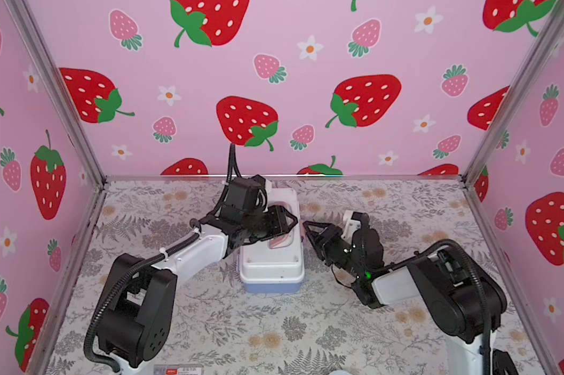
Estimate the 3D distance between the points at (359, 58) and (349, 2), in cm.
13.9
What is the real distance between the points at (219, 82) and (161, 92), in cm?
16.1
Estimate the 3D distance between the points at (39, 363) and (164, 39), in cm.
82.2
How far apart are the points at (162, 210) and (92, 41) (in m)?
0.475
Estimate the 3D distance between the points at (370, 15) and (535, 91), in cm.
47.7
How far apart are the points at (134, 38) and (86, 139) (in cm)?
35.8
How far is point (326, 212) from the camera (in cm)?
116.0
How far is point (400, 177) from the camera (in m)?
1.260
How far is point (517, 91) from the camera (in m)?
1.015
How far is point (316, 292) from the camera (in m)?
0.989
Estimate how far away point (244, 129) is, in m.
1.151
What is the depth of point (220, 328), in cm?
92.5
